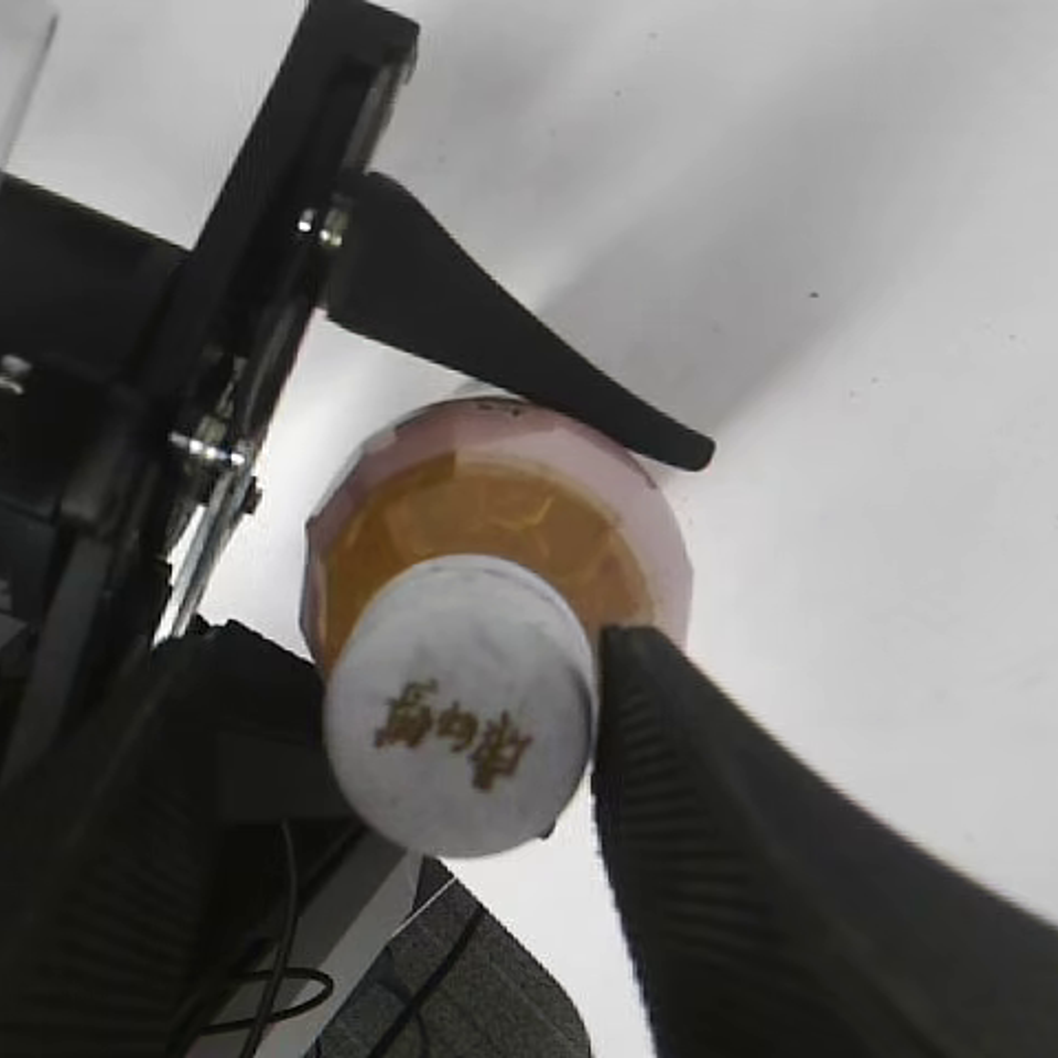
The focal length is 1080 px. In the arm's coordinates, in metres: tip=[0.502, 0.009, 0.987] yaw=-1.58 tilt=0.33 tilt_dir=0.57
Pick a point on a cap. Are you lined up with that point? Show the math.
Cap: at (461, 702)
Going straight down, the gripper lands at: (407, 714)
Error right in the picture: about 0.006 m
Error up in the picture: about 0.004 m
Picture right, in the arm's axes = (cos(yaw), sin(yaw)) = (cos(-1.58), sin(-1.58)) = (-0.009, -1.000)
Picture up, in the arm's axes = (-sin(yaw), cos(yaw)) = (1.000, -0.009)
Move = error right * picture right + error up * picture up = 0.006 * (-0.009, -1.000) + 0.004 * (1.000, -0.009) = (0.004, -0.006) m
Target = tip + move = (0.502, 0.009) + (0.004, -0.006) = (0.506, 0.003) m
Length of the move = sqrt(0.004^2 + (-0.006)^2) = 0.007 m
Lined up (within 0.02 m)? 0.007 < 0.02, so yes
